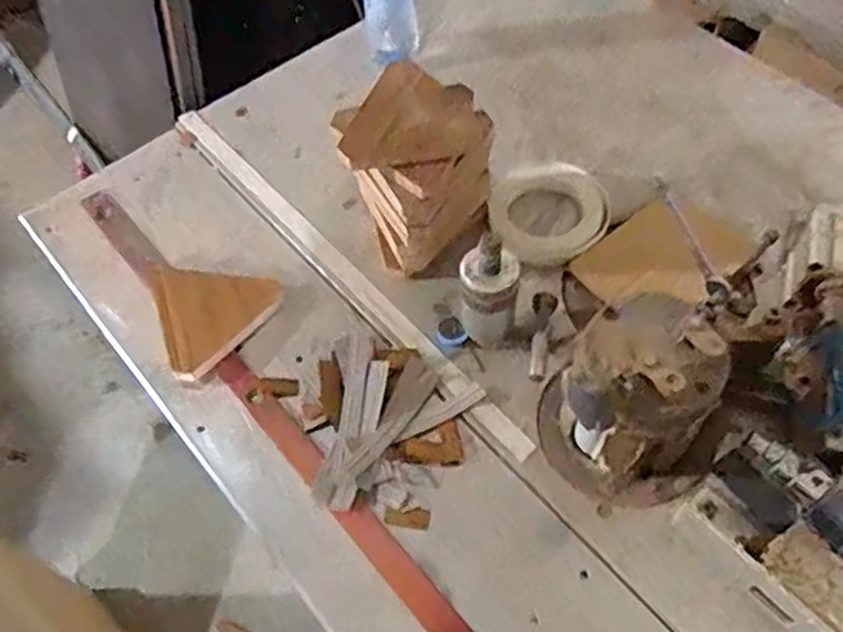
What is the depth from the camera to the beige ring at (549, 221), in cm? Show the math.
Edge pixels: (488, 215), (610, 215)
Actual size parallel to the image plane ≈ 13.6 cm
Apparent size = 610 − 488 = 122 px
Focal length ≈ 740 px
Depth = focal length × actual size ÷ apparent size = 740 × 13.6 ÷ 122 = 82.5 cm
